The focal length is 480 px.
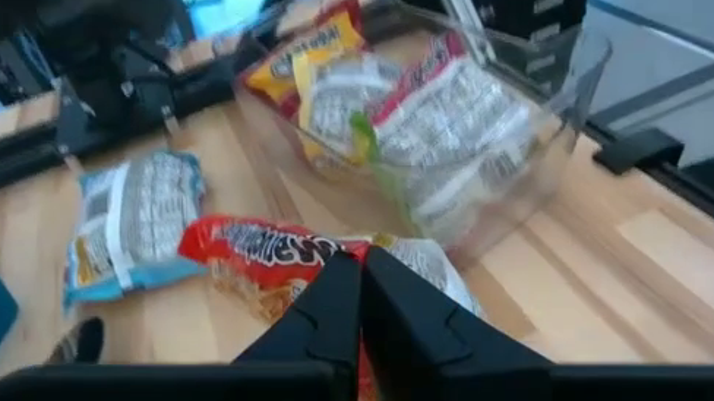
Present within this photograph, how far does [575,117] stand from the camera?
0.297 metres

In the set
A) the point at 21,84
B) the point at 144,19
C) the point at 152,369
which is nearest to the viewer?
the point at 152,369

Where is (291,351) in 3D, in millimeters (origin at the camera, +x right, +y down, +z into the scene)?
(-8, 19, 61)

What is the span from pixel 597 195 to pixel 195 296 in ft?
0.963

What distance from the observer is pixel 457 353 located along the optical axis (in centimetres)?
6.2

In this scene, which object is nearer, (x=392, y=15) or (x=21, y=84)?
(x=392, y=15)

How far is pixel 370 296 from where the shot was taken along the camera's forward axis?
0.290 feet

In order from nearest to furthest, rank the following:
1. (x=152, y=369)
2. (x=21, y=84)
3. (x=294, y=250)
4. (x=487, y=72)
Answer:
(x=152, y=369) → (x=294, y=250) → (x=487, y=72) → (x=21, y=84)

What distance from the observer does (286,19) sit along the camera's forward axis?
0.418 m

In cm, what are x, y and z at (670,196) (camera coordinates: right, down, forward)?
(21.2, -0.3, 33.7)

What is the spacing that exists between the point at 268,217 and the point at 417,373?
321mm

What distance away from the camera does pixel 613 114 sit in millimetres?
1746

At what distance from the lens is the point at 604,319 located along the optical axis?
28.1 centimetres

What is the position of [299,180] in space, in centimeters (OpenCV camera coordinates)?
(-5.0, -1.7, 39.7)

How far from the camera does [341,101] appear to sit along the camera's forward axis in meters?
0.335

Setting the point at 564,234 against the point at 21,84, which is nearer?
the point at 564,234

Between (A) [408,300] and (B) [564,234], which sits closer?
(A) [408,300]

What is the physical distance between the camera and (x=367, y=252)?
3.98 inches

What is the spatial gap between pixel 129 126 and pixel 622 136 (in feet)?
1.475

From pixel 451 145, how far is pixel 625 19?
233.6 centimetres

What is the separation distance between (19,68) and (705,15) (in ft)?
8.976

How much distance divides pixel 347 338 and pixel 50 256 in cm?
40.7

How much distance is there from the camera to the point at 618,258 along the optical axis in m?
0.309
